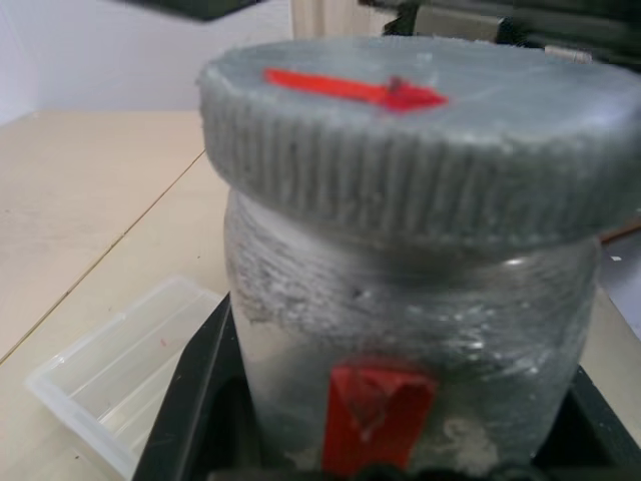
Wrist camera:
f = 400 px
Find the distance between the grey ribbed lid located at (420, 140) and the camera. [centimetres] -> Roughly 5 centimetres
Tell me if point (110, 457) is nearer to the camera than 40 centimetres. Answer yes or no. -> Yes
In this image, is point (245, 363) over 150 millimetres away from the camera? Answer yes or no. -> No
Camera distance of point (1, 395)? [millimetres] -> Roughly 210 millimetres
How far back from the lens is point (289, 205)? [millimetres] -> Roughly 55 millimetres
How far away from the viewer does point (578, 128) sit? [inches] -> Roughly 2 inches
